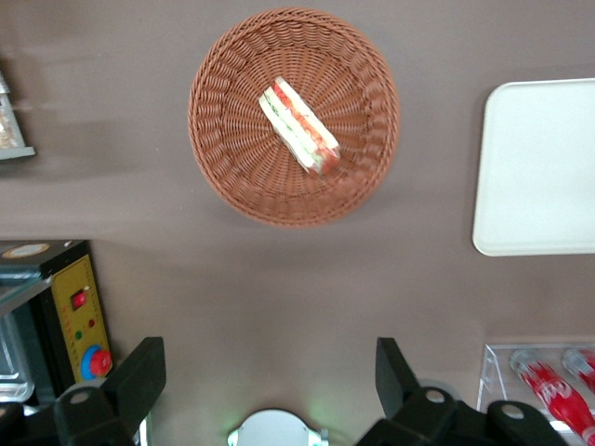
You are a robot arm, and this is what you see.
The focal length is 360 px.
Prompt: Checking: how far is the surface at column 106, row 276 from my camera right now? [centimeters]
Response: About 64.4 cm.

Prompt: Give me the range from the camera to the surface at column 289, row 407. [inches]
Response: About 28.0 in.

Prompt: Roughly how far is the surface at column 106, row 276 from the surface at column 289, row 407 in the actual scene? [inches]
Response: About 16.9 in.

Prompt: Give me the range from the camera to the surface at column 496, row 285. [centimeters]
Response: About 61.5 cm.

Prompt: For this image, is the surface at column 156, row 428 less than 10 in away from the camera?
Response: Nope.

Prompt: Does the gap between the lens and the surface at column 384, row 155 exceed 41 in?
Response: Nope.

